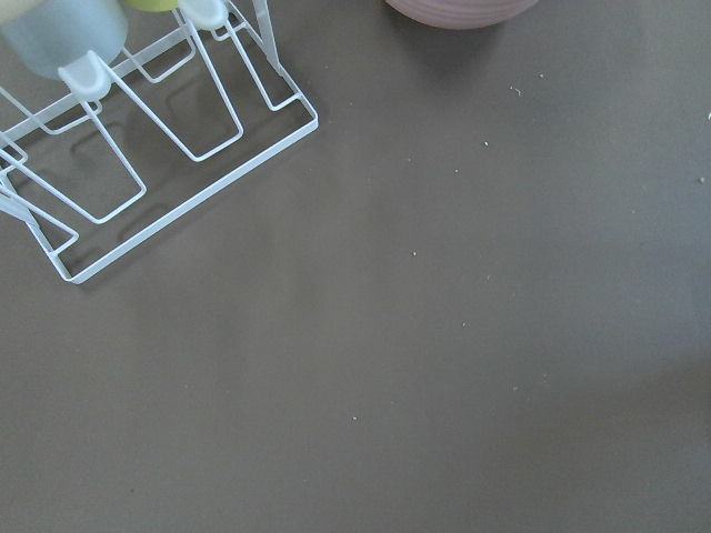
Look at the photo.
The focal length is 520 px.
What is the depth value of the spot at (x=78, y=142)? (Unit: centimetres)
41.1 centimeters.
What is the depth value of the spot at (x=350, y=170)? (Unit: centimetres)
41.5 centimeters.
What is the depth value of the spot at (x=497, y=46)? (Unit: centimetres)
44.0 centimeters.
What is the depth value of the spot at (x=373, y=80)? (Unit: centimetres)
43.0 centimeters.
